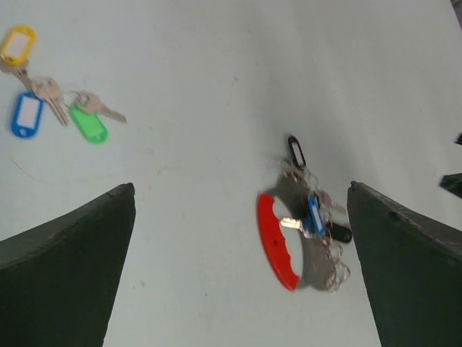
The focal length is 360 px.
Is the strip of image to the left of the blue tag seen at (29, 104) narrower than the strip to its right?
Yes.
Which side should I shove the small green tag seen at (93, 130) from, left or right, so it slides out of the frame across the more distant side edge?
Left.
Suppose a check flags an error unless the small green tag seen at (93, 130) sits right of the gripper from the camera's view. Would the check pass?
No.
Would shifting the gripper slightly rightward, as seen by the camera, bring it nearer to the blue tag seen at (29, 104)?
No.
